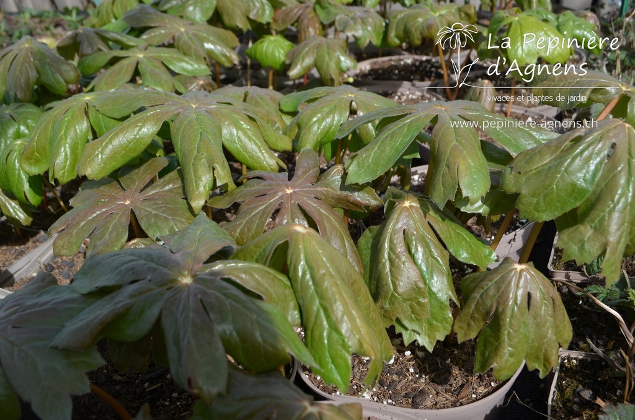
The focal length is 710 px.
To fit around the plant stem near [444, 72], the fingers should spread 0.005 meters.
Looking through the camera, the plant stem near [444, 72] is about 0.939 meters away.
